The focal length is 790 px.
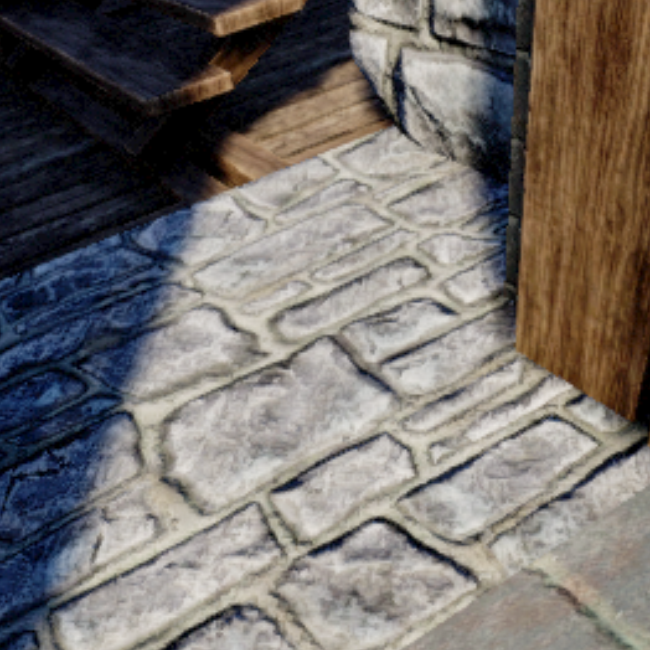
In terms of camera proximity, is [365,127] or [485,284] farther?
[365,127]

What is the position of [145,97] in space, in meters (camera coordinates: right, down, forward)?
(-0.63, -0.75, 2.97)

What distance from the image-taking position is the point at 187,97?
3.03 meters

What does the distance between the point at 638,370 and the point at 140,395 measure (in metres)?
1.20

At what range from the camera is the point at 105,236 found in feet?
9.28

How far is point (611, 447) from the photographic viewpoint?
1694 millimetres

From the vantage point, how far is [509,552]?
4.88ft

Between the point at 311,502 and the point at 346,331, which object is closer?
the point at 311,502

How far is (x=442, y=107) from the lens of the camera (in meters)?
2.89

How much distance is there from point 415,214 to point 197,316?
0.81 metres

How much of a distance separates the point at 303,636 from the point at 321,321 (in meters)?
1.03

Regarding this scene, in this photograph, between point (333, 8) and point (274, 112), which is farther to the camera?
point (333, 8)

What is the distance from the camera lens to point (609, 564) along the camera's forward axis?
1425mm

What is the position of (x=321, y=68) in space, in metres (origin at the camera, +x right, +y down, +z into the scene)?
(-0.02, -1.16, 4.08)

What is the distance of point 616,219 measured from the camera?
5.03 ft

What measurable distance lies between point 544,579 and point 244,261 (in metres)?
1.47

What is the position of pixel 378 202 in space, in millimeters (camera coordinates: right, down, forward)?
(177, -381, 2774)

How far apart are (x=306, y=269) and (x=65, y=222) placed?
1.08m

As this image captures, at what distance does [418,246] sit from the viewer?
2501mm

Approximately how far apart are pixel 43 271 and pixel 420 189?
4.18 feet

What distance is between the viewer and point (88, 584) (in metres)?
1.54

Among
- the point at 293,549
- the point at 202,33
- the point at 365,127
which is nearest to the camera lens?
the point at 293,549

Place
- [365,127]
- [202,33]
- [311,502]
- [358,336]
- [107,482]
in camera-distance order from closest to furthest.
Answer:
[311,502], [107,482], [358,336], [365,127], [202,33]
